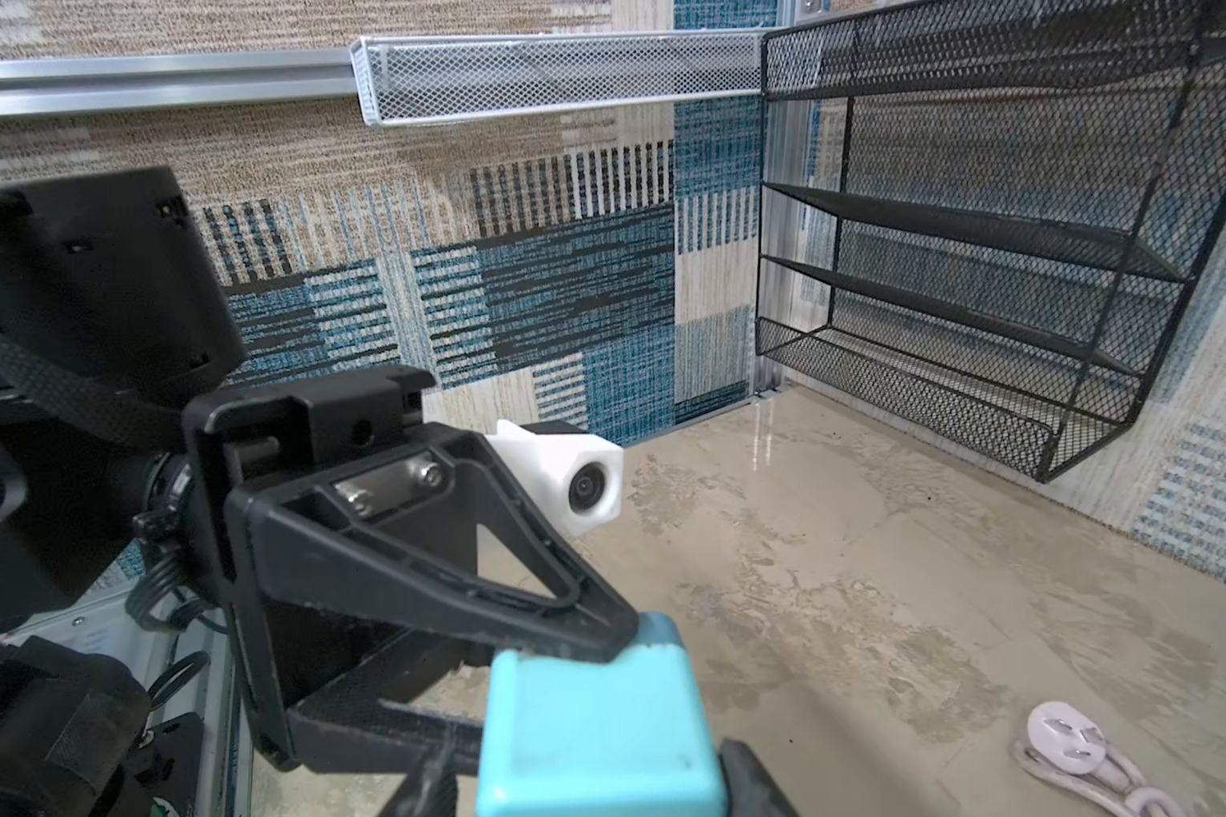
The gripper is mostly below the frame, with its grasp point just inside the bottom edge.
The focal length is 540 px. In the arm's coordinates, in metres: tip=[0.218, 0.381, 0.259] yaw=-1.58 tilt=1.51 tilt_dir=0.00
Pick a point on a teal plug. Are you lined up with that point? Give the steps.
Teal plug: pixel (603, 797)
Spot straight below the gripper: (580, 782)
Gap right in the image ≈ 0.004 m
Gap up in the image ≈ -0.010 m
Image right, in the arm's axes = (cos(yaw), sin(yaw)) = (cos(-1.58), sin(-1.58)) = (-0.009, -1.000)
Image up, in the arm's axes = (-sin(yaw), cos(yaw)) = (1.000, -0.009)
Move = gap right × image right + gap up × image up = 0.004 × (-0.009, -1.000) + (-0.010) × (1.000, -0.009) = (-0.010, -0.004) m
New position = tip + move = (0.218, 0.381) + (-0.010, -0.004) = (0.208, 0.377) m
Length of the move = √((-0.010)² + (-0.004)²) = 0.011 m
Lined up (within 0.02 m)? 0.011 < 0.02, so yes
